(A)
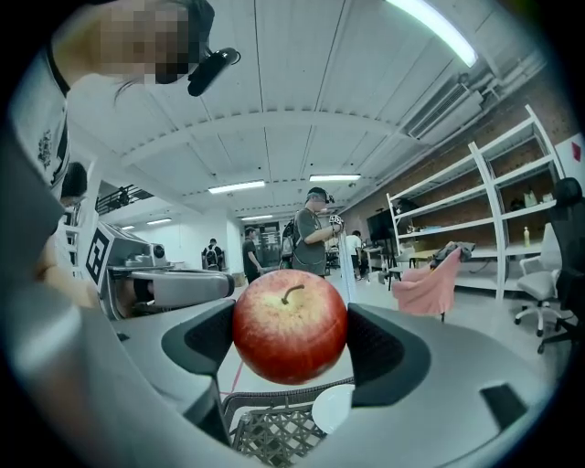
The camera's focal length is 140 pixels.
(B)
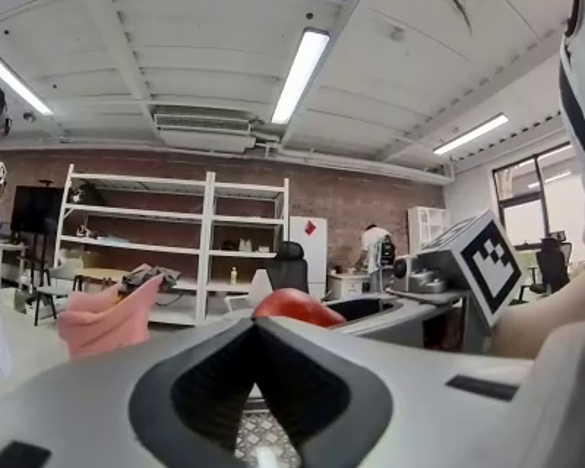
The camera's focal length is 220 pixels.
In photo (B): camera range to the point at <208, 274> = 2.61 m
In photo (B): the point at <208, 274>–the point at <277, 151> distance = 1.95 m
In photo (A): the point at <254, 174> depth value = 2.74 m
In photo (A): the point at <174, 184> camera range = 2.34 m
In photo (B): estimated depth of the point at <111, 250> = 2.28 m
